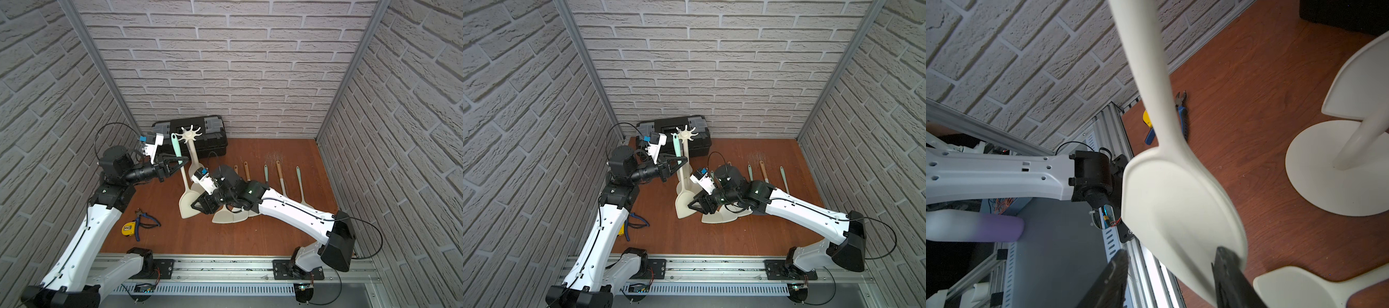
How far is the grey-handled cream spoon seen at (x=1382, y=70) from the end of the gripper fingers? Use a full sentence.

Measured at the fingertips, my distance to the grey-handled cream spoon seen at (x=1382, y=70) is 0.215 m.

